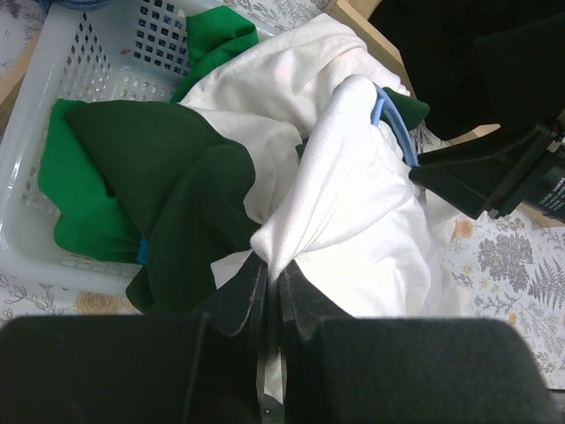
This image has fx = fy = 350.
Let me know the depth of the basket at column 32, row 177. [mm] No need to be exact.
By my estimate, the basket at column 32, row 177 is 244 mm from the camera.

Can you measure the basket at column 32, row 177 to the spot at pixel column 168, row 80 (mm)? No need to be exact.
In the real scene, the basket at column 32, row 177 and the spot at pixel column 168, row 80 are separated by 196 mm, point to point.

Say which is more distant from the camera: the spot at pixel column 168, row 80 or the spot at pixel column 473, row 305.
Ranking the spot at pixel column 168, row 80 and the spot at pixel column 473, row 305 by depth, the farther comes out as the spot at pixel column 473, row 305.

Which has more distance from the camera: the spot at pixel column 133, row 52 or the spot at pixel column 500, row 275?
Comparing the spot at pixel column 500, row 275 with the spot at pixel column 133, row 52, the object at greater depth is the spot at pixel column 500, row 275.

